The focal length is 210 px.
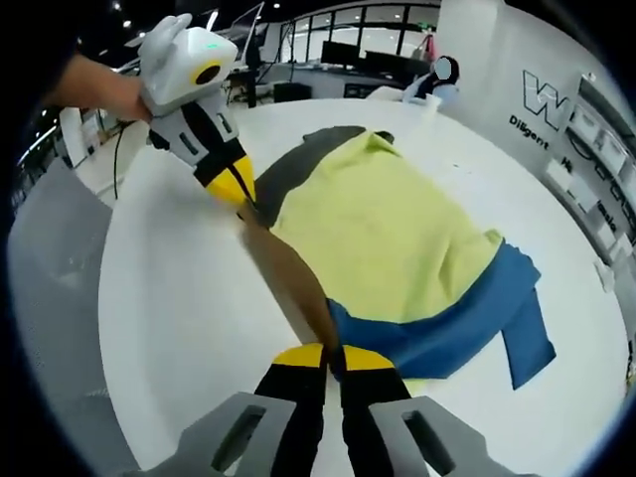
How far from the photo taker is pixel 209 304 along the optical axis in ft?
0.459

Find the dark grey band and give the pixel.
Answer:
(298,164)

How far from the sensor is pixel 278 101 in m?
2.113

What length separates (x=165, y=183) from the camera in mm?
232

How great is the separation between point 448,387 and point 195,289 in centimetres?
21.4

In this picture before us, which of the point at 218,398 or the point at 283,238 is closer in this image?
the point at 218,398

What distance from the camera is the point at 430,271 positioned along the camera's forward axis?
0.158 meters

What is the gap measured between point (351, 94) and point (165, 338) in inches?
90.74

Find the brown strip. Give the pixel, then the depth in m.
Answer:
[288, 278], 0.151 m

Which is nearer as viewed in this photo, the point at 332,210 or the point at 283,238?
the point at 283,238

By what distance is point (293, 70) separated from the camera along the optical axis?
1.941 metres

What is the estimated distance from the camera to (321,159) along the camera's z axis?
0.790 ft

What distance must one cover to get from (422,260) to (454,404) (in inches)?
4.93

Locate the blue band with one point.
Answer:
(467, 328)

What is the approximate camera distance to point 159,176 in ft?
0.801

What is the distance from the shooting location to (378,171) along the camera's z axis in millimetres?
245

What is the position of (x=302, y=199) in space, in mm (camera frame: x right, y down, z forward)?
(-27, -49, 206)

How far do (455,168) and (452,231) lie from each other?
23.1 centimetres

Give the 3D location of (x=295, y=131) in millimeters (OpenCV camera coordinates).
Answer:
(-63, -219, 348)

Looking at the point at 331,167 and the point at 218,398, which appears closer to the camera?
the point at 218,398
